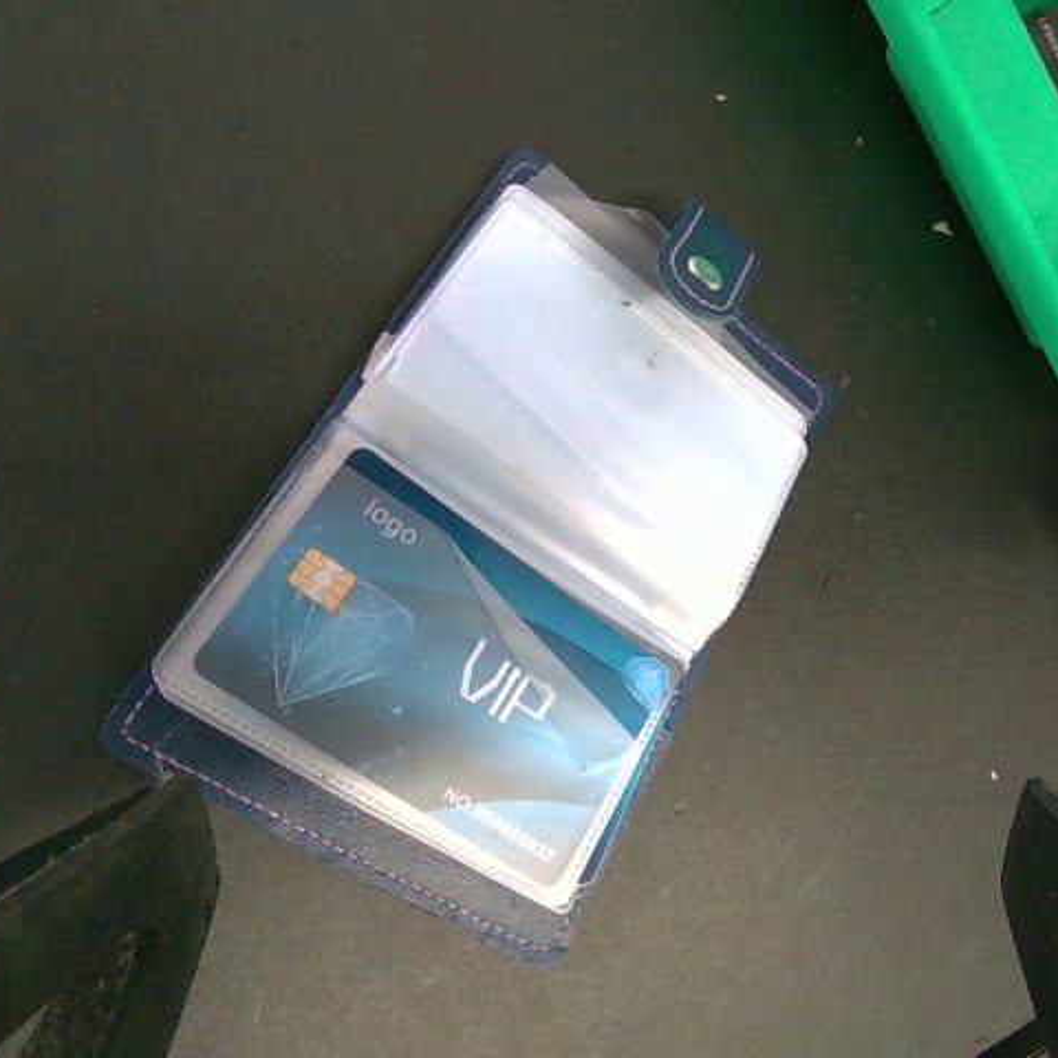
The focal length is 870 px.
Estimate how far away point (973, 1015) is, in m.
0.230
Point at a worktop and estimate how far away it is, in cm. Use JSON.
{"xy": [164, 265], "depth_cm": 17.5}
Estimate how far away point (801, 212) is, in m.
0.240
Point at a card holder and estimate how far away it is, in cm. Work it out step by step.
Position in the image: (560, 441)
Edge pixels: (324, 856), (649, 217)
Size in the image = sqrt((649 - 324)^2 + (856 - 217)^2) = 717 px
Physical size: about 16.0 cm
Distance = focal length * physical size / size in the image = 870 * 16.0 / 717 = 19.4 cm
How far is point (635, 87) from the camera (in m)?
0.224
